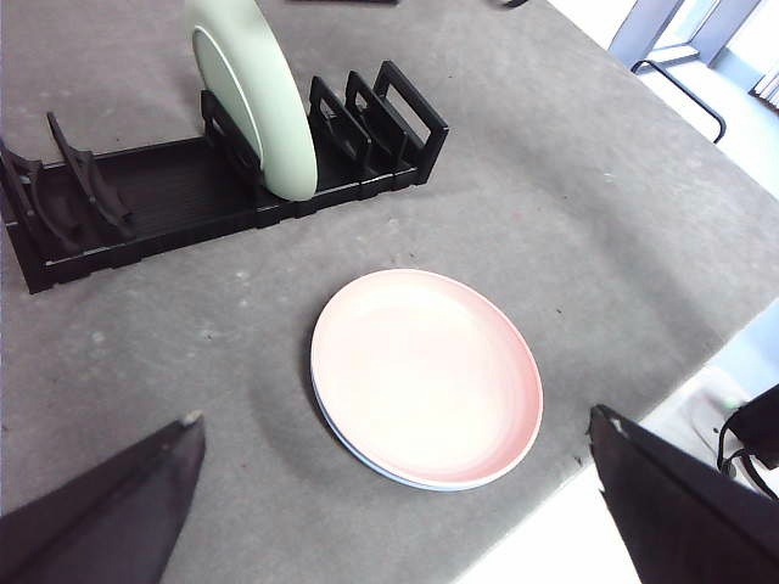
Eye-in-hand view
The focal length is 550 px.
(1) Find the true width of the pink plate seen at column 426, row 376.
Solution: 20.5 cm
